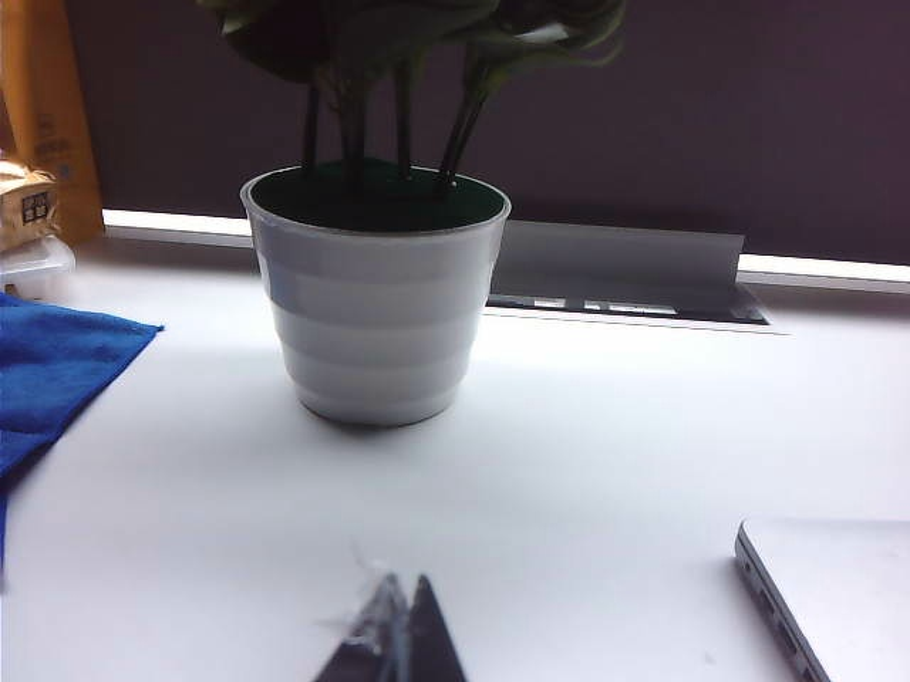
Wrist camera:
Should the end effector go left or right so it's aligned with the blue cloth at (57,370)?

left

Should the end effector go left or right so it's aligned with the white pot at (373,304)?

left

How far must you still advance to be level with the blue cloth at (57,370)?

Estimated 11.7 inches.

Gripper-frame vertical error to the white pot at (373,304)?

It's 2.8 inches down in the gripper's frame.

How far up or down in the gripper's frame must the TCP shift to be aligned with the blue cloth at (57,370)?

You'd move 5.6 inches down.

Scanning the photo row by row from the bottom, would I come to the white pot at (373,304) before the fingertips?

No.

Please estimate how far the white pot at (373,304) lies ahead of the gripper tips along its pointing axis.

9.8 inches in the pointing direction.

